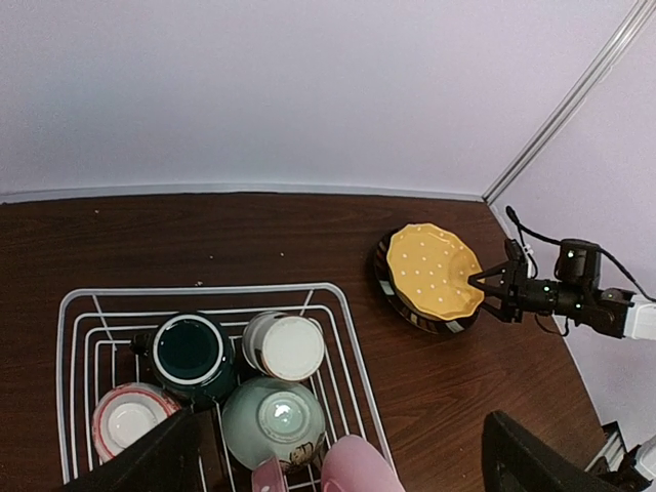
Please compare pixel column 523, row 201 and pixel column 341, row 165 and say which is nearer to the camera.
=> pixel column 341, row 165
Distance of pixel column 460, row 470 from the lens (millimetres)?
=> 420
Can you estimate how far pixel column 162, row 410 is from pixel column 523, row 201 (millimetres)?
=> 913
Find the real distance, not the image one, between pixel column 490, row 25 and pixel column 341, row 165. I need it in millimetres.
=> 387
What's the camera depth reading for pixel column 452, row 460 (millimetres)?
=> 427
